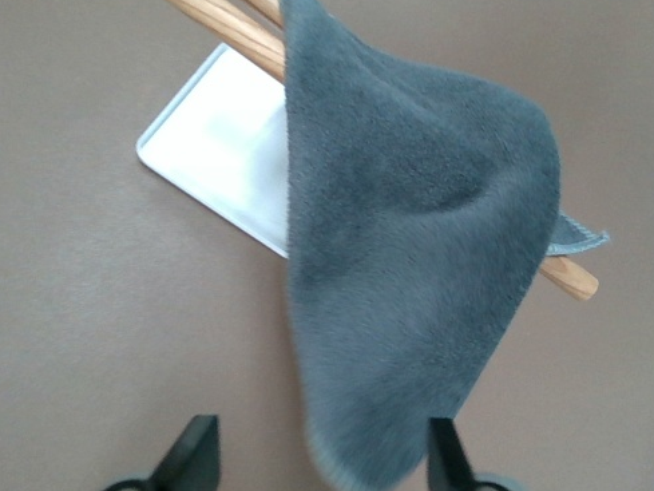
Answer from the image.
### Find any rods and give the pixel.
(211, 8)

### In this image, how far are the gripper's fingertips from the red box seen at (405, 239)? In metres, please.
There isn't a red box in this view.

